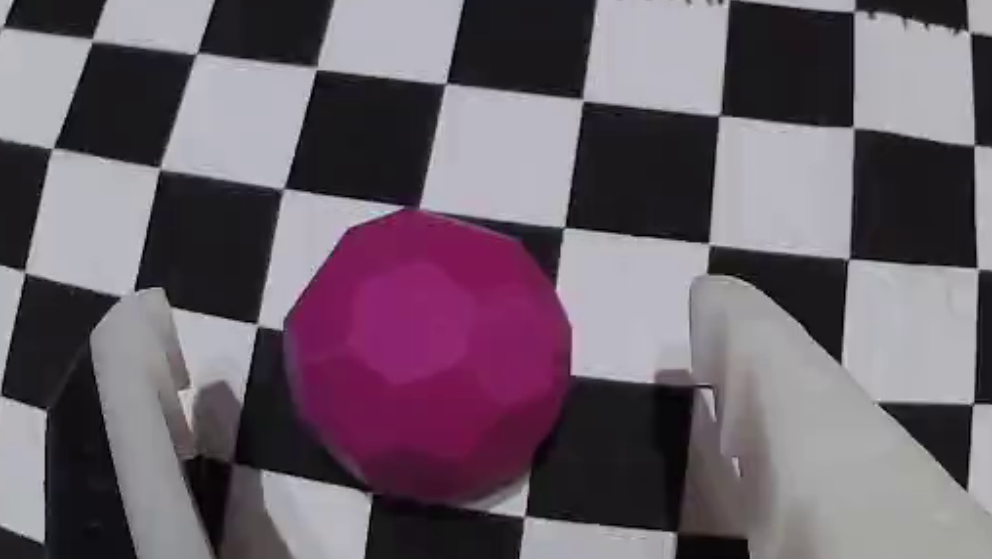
(1) Set the gripper width for the pink faceted ball located at (428, 337): how wide is it? Measure in centimeters.
Solution: 3 cm
